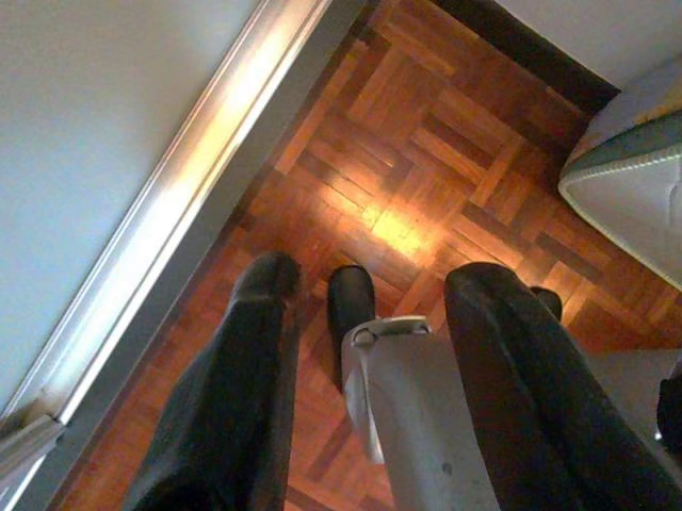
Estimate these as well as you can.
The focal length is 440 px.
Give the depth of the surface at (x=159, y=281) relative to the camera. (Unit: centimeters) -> 54.5 cm
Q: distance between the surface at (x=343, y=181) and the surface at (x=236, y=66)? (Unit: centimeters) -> 22.8 cm
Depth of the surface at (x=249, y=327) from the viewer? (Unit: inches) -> 2.7 in
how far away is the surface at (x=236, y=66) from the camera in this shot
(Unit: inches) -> 18.8 in
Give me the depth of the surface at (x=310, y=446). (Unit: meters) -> 0.666 m
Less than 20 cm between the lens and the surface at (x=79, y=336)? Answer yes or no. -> no
